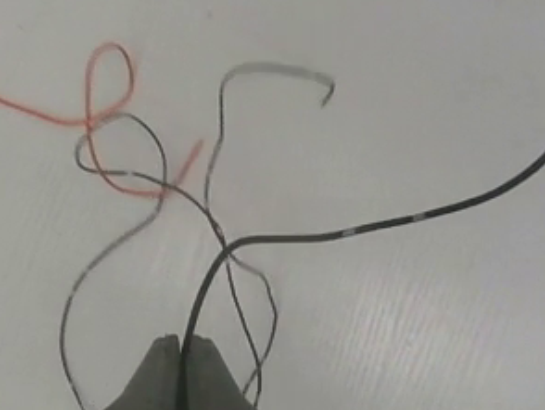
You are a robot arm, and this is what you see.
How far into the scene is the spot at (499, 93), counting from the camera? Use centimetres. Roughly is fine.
~37 cm
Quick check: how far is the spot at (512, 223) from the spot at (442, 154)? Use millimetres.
~47 mm
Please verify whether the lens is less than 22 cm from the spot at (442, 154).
No
